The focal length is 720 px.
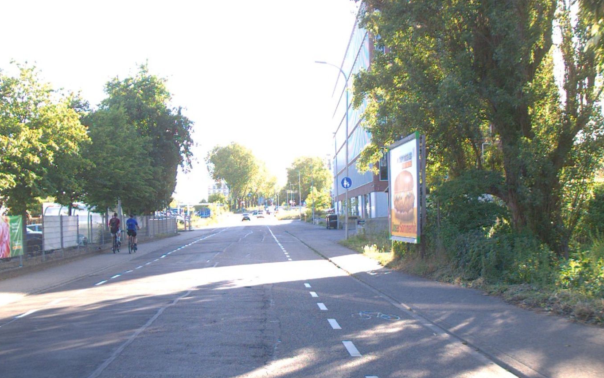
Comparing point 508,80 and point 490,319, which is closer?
point 490,319

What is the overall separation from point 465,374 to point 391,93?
16.3 meters

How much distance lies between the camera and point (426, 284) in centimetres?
1621

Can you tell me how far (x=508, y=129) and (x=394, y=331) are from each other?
38.3ft

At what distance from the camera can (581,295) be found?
11.5m

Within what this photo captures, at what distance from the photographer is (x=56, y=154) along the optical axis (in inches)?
1012

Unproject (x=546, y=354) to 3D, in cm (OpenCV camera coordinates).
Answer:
(269, 174, 793)

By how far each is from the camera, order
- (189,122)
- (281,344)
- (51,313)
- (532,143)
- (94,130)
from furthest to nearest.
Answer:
1. (189,122)
2. (94,130)
3. (532,143)
4. (51,313)
5. (281,344)

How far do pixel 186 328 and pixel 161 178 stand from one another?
39511 millimetres

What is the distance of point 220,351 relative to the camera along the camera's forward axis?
8111 millimetres

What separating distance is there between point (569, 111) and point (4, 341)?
53.0 ft

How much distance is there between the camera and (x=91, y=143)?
32409mm

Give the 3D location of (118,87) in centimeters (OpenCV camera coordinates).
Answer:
(-1401, -740, 5455)

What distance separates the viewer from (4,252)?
21575 millimetres

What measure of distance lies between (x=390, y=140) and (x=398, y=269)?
4.43 meters

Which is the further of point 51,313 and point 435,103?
point 435,103

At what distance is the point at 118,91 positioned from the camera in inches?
2145

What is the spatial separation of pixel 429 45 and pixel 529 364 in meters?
16.8

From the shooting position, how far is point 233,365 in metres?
7.20

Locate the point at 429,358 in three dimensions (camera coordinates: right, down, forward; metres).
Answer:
(1.42, 1.80, 7.98)

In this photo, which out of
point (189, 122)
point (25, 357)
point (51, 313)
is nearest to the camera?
point (25, 357)

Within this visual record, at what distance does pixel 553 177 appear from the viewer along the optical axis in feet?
61.0

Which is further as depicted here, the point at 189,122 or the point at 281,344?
the point at 189,122
